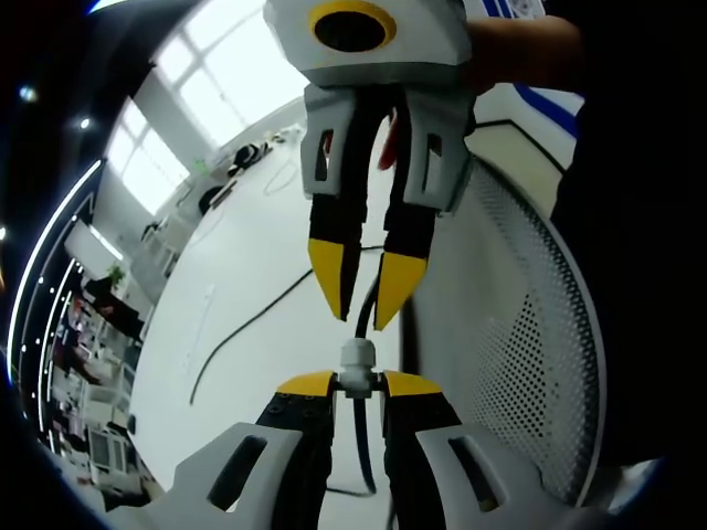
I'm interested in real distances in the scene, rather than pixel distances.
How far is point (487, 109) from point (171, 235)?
4215 mm

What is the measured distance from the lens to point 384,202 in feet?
1.683

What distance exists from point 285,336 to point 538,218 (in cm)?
42.3

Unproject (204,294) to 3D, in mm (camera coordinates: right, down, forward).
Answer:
(-501, 91, 649)

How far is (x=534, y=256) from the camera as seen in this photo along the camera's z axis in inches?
3.96

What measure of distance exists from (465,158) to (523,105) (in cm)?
242.4

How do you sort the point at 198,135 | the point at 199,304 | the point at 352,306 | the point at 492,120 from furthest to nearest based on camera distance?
1. the point at 198,135
2. the point at 492,120
3. the point at 199,304
4. the point at 352,306

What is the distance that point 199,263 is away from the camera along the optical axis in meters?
0.819

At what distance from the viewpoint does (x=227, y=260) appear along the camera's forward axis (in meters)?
0.699

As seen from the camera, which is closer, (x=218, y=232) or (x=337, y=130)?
(x=337, y=130)

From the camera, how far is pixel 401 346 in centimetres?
31.7

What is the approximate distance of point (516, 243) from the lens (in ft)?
0.384

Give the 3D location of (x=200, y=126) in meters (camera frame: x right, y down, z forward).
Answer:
(-1.872, -1.678, 1.946)

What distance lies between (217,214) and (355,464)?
1.255 metres

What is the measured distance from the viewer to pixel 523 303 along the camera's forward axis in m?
0.112

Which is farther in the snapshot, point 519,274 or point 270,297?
point 270,297

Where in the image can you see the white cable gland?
[356,362]

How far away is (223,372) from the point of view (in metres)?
0.424
